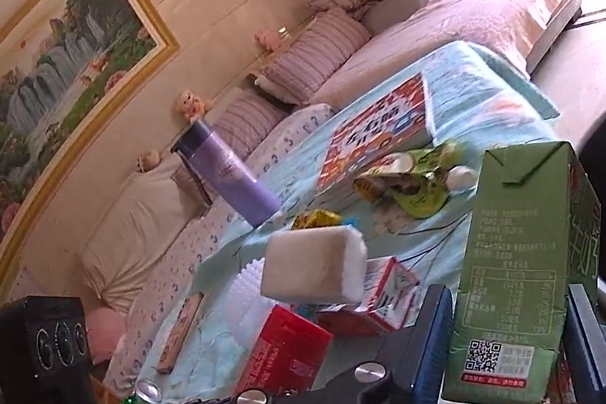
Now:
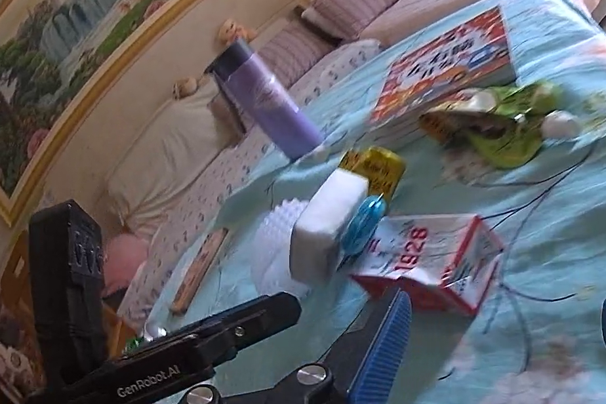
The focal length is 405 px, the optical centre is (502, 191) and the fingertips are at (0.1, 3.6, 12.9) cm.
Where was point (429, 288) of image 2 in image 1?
[362, 317]
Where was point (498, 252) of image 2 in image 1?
[414, 285]
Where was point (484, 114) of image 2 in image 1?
[403, 175]
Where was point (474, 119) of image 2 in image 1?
[396, 180]
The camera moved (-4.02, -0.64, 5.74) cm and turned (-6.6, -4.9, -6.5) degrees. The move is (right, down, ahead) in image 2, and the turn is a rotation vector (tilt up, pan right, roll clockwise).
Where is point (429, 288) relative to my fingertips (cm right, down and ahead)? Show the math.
In image 1: (362, 317)
Lens distortion: too large to triangulate
Estimated depth ≈ 19.9 cm
Right of the camera ≈ -3.7 cm
Down from the camera ≈ 5.0 cm
From the fingertips = (right, down, depth) − fingertips = (-3.7, 5.0, 19.9) − (0.1, 3.6, 12.9) = (-3.8, 1.4, 7.0) cm
Is that point where the fingertips would close? no
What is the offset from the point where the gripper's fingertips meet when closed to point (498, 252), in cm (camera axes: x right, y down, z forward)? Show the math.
In image 1: (414, 285)
Lens distortion: too large to triangulate
Estimated depth ≈ 22.6 cm
Right of the camera = (x − centre x) × depth / focal length = (498 − 502) × 22.6 / 405 = -0.2 cm
Down from the camera = (y − centre y) × depth / focal length = (252 − 191) × 22.6 / 405 = 3.4 cm
From the fingertips = (right, down, depth) − fingertips = (-0.2, 3.4, 22.6) − (0.1, 3.6, 12.9) = (-0.3, -0.2, 9.7) cm
Is that point where the fingertips would close? no
